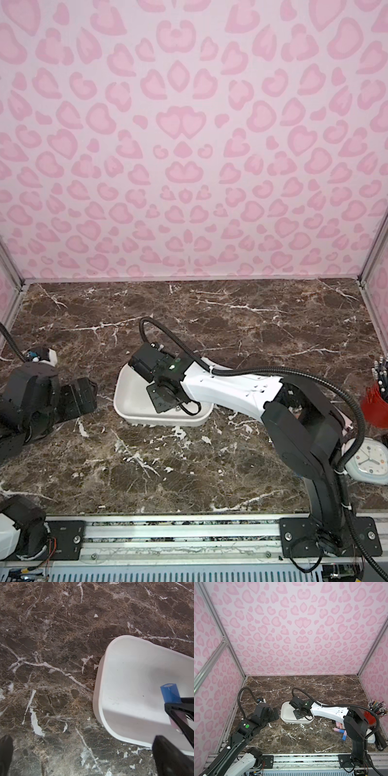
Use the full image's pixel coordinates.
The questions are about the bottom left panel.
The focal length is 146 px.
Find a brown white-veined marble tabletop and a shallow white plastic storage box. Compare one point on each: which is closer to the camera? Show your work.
Brown white-veined marble tabletop: at (14, 642), depth ≈ 27.5 cm
Shallow white plastic storage box: at (127, 669), depth ≈ 31.9 cm
Depths: 27.5 < 31.9
Closer: brown white-veined marble tabletop
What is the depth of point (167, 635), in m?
0.382
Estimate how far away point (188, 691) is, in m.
0.333
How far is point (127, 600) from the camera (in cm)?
37.7
